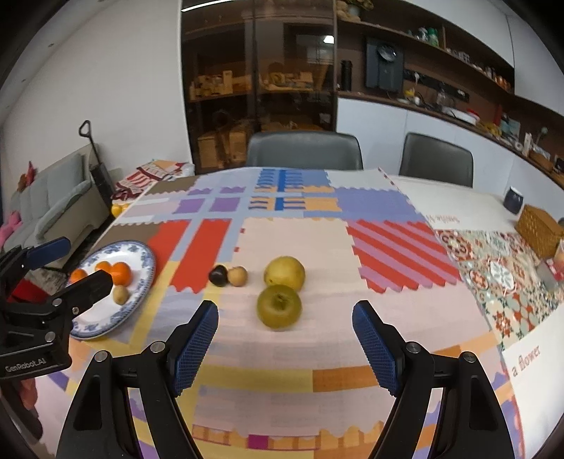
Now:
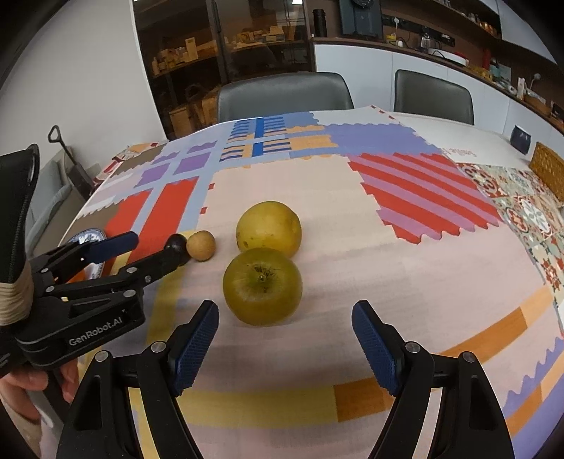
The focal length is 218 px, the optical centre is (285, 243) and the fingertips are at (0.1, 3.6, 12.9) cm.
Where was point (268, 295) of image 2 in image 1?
[283, 311]
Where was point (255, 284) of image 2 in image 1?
[276, 304]
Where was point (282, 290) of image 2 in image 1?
[291, 309]
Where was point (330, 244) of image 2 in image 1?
[323, 287]
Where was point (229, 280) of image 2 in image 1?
[261, 301]
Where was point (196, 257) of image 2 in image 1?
[233, 283]
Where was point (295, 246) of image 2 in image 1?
[300, 286]
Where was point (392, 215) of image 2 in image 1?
[369, 272]
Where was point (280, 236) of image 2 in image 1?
[292, 279]
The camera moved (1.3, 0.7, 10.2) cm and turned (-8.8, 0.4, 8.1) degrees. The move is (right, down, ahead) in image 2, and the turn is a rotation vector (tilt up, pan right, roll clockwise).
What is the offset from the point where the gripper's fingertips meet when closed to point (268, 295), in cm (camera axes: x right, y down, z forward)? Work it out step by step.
Match in image 1: (283, 311)
Lens distortion: small
Corrected for the turn = (283, 311) rotated by (8.8, -0.4, -8.1) degrees = (289, 276)
Parallax in x = 289 − 268 = 21 px
Pixels from centre = 289 − 285 = 4 px
Depth = (focal length × move right − pixels from centre × move ahead) / parallax = (218 × 1.3 − 4 × 10.2) / 21 = (283.4 − 40.8) / 21 = 242.6 / 21 = 11.6 cm
Right of the camera = (x − centre x) × depth / focal length = (268 − 285) × 11.6 / 218 = -0.9 cm
Down from the camera = (y − centre y) × depth / focal length = (295 − 243) × 11.6 / 218 = 2.8 cm
Offset = (right, down, depth) − fingertips = (-0.9, 2.8, 11.6) − (0.1, 3.6, 12.9) = (-1.0, -0.8, -1.3) cm
Between the fingers? maybe
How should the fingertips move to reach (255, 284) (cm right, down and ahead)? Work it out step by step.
Match in image 1: (276, 304)
Lens distortion: small
Corrected for the turn = (276, 304) rotated by (8.8, -0.4, -8.1) degrees = (281, 270)
Parallax in x = 281 − 255 = 26 px
Pixels from centre = 281 − 285 = -4 px
Depth = (focal length × move right − pixels from centre × move ahead) / parallax = (218 × 1.3 − (-4) × 10.2) / 26 = (283.4 − (-40.8)) / 26 = 324.2 / 26 = 12.5 cm
Right of the camera = (x − centre x) × depth / focal length = (255 − 285) × 12.5 / 218 = -1.7 cm
Down from the camera = (y − centre y) × depth / focal length = (284 − 243) × 12.5 / 218 = 2.4 cm
Offset = (right, down, depth) − fingertips = (-1.7, 2.4, 12.5) − (0.1, 3.6, 12.9) = (-1.8, -1.2, -0.4) cm
Between the fingers? maybe
